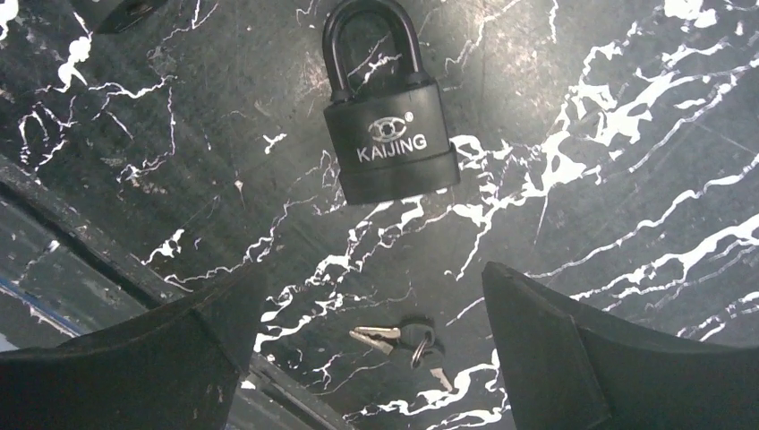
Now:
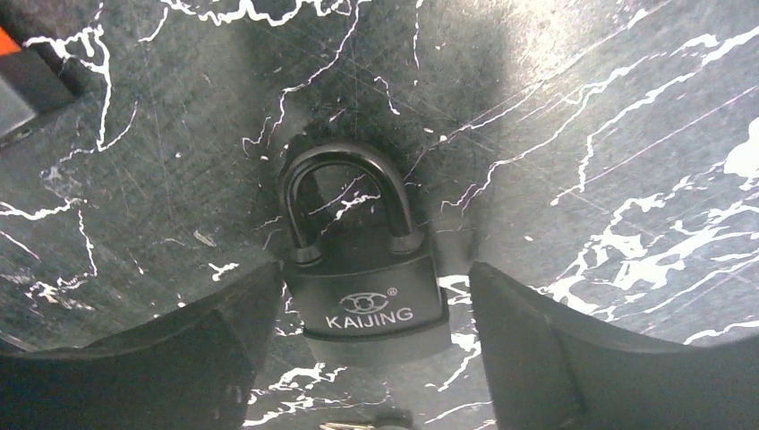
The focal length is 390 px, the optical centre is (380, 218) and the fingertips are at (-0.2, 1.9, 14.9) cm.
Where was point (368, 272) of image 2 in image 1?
[390, 97]
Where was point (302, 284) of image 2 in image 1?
[338, 116]
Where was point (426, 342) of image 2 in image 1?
[437, 171]
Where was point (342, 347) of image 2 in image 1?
[370, 180]
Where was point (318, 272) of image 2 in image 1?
[351, 104]
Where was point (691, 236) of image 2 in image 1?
[651, 83]
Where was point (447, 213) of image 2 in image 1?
[451, 70]
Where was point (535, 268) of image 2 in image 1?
[527, 123]
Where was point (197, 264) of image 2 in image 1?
[254, 137]
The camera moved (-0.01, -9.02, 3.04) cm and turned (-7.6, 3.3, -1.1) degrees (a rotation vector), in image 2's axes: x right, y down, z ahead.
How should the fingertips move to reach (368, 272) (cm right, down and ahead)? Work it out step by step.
Match in image 1: (390, 97)
Lens distortion: small
Without the rotation = (390, 97) rotated by (7.6, -3.3, 1.1) degrees = (370, 37)
Parallax in y = 37 - 272 = -235 px
Pixels from centre = 37 - 218 = -181 px
Depth = (focal length * move down - pixels from centre * move ahead) / parallax = (390 * (-9.02) - (-181) * 3.04) / (-235) = (-3517.8 - (-550.24)) / (-235) = -2967.56 / (-235) = 12.6 cm
Right of the camera = (x - centre x) * depth / focal length = (368 - 380) * 12.6 / 390 = -0.4 cm
Down from the camera = (y - centre y) * depth / focal length = (272 - 218) * 12.6 / 390 = 1.7 cm
Offset = (right, down, depth) - fingertips = (-0.4, 1.7, 12.6) - (-0.2, 1.9, 14.9) = (-0.2, -0.2, -2.3) cm
If I closed now, would that point be between the fingertips? no
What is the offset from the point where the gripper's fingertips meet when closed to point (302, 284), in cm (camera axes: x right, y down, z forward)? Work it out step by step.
Match in image 1: (338, 116)
Lens distortion: small
Without the rotation = (338, 116) rotated by (7.6, -3.3, 1.1) degrees = (315, 56)
Parallax in y = 56 - 284 = -228 px
Pixels from centre = 56 - 218 = -162 px
Depth = (focal length * move down - pixels from centre * move ahead) / parallax = (390 * (-9.02) - (-162) * 3.04) / (-228) = (-3517.8 - (-492.48)) / (-228) = -3025.32 / (-228) = 13.3 cm
Right of the camera = (x - centre x) * depth / focal length = (302 - 380) * 13.3 / 390 = -2.7 cm
Down from the camera = (y - centre y) * depth / focal length = (284 - 218) * 13.3 / 390 = 2.3 cm
Offset = (right, down, depth) - fingertips = (-2.7, 2.3, 13.3) - (-0.2, 1.9, 14.9) = (-2.5, 0.4, -1.6) cm
If I closed now, would that point be between the fingertips? maybe
